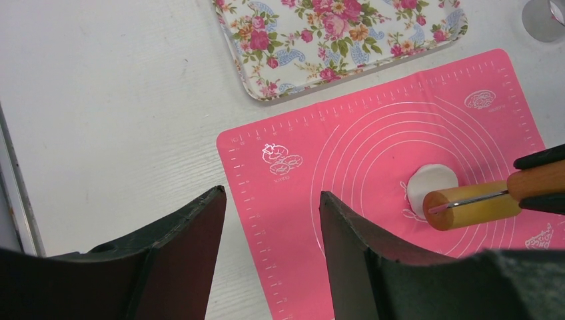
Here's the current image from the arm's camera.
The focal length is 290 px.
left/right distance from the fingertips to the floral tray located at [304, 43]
1.2 in to the right.
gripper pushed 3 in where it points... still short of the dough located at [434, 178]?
Yes.
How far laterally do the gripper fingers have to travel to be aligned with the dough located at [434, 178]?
7.5 in to the right.
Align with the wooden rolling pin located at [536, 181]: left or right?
Right.
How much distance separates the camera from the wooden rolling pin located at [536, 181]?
8.9 in.
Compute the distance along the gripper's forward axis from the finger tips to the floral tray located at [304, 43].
9.8 in.
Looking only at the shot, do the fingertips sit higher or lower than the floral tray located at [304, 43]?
Lower.
